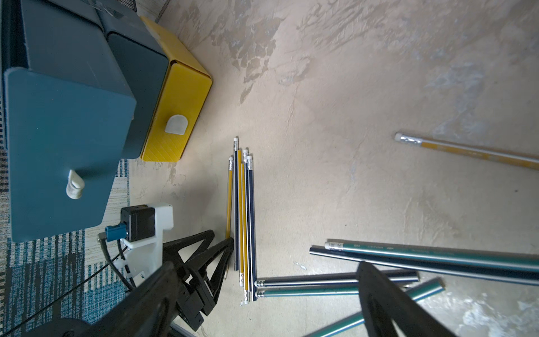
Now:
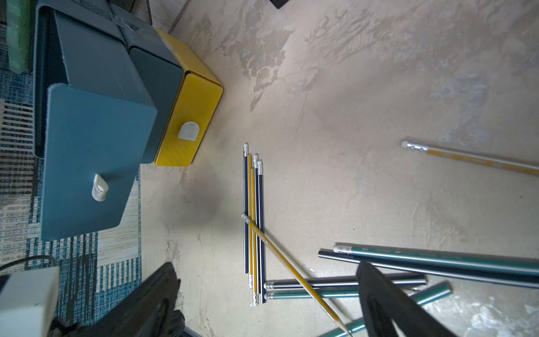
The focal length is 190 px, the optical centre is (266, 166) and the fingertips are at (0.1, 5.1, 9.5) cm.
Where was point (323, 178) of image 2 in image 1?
[315, 173]
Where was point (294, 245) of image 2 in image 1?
[285, 242]
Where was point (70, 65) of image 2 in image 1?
[33, 48]
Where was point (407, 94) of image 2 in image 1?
[401, 84]
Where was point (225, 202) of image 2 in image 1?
[215, 198]
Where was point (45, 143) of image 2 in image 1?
[7, 135]
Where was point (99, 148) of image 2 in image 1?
[71, 142]
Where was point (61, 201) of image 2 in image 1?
[32, 199]
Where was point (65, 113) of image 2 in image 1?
[28, 102]
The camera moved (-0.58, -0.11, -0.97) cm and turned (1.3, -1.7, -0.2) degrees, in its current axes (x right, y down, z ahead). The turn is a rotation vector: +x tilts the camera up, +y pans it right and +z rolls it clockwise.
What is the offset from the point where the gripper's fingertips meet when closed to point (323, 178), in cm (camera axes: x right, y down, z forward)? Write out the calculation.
In image 1: (315, 173)
Lens distortion: small
Without the rotation = (315, 173) rotated by (-1.3, 1.7, 0.2) degrees = (321, 178)
Disparity in x = 321 - 323 = -2 px, too small to triangulate
Depth by eye ≈ 22.3 cm
Right of the camera ≈ 6.8 cm
Down from the camera ≈ 1.3 cm
From the fingertips = (right, down, depth) - fingertips = (6.8, 1.3, 22.3) - (0.1, 5.1, 9.5) = (6.7, -3.8, 12.8) cm
Between the fingers? no
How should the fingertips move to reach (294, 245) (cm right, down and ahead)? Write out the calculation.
In image 1: (285, 242)
Lens distortion: small
Without the rotation = (285, 242) rotated by (-1.3, 1.7, 0.2) degrees = (291, 247)
Disparity in x = 291 - 294 = -3 px, too small to triangulate
Depth by eye ≈ 24.5 cm
Right of the camera ≈ 3.7 cm
Down from the camera ≈ 9.5 cm
From the fingertips = (right, down, depth) - fingertips = (3.7, 9.5, 24.5) - (0.1, 5.1, 9.5) = (3.6, 4.4, 15.0) cm
Between the fingers? no
